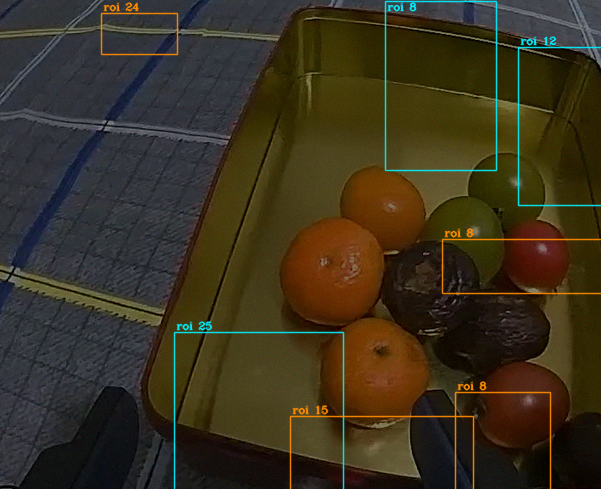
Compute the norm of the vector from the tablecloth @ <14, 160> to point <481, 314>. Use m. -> Somewhere around 0.263 meters.
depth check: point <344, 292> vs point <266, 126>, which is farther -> point <266, 126>
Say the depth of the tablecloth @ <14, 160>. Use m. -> The camera is 0.273 meters from the tablecloth @ <14, 160>.
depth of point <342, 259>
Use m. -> 0.187 meters from the camera.
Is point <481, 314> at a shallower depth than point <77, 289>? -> Yes
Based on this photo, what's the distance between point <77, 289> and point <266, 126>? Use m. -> approx 0.121 meters
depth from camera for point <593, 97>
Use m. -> 0.246 meters.
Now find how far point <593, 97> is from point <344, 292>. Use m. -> I get 0.186 meters.
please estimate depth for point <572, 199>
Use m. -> Its depth is about 0.247 meters.
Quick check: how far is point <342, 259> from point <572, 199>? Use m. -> It's about 0.144 meters.
